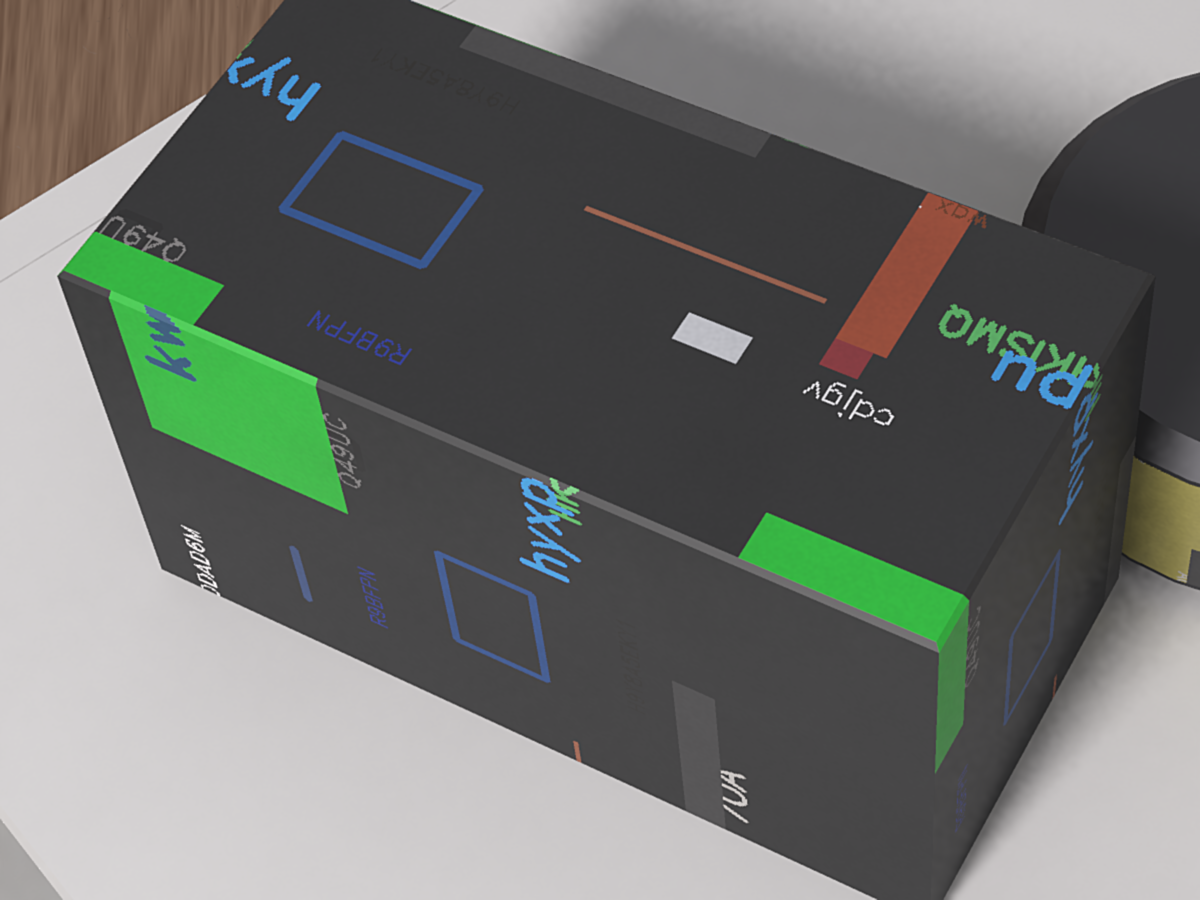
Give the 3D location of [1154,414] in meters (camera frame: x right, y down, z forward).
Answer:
(0.080, -0.005, 0.429)

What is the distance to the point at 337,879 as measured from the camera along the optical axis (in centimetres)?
43.5

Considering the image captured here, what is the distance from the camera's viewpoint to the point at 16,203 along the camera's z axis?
45.50 inches

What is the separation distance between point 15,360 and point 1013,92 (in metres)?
0.176

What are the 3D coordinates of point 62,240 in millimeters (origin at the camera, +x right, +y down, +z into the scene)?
(-92, -36, 509)

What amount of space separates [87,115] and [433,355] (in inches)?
32.08

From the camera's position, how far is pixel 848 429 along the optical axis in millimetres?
382

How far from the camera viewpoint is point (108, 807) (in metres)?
0.445

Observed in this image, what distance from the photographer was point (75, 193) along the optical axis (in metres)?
0.515

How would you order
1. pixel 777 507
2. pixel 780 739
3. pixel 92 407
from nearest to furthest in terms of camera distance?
pixel 777 507, pixel 780 739, pixel 92 407

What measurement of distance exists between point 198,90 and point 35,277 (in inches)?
27.15

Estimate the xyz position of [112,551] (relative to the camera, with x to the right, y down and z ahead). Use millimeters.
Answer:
(-77, 16, 472)

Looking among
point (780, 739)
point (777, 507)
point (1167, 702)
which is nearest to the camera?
point (777, 507)

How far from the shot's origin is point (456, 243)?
40.5 cm

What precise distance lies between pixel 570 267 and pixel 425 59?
45mm

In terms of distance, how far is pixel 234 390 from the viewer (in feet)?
1.335

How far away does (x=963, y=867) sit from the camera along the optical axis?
16.87 inches

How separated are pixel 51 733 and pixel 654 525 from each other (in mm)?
123

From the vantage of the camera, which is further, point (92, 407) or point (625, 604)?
point (92, 407)

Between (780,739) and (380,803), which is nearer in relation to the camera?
(780,739)

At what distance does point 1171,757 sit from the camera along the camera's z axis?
43.6 cm

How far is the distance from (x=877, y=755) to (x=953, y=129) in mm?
153

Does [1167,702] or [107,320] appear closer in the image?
[107,320]
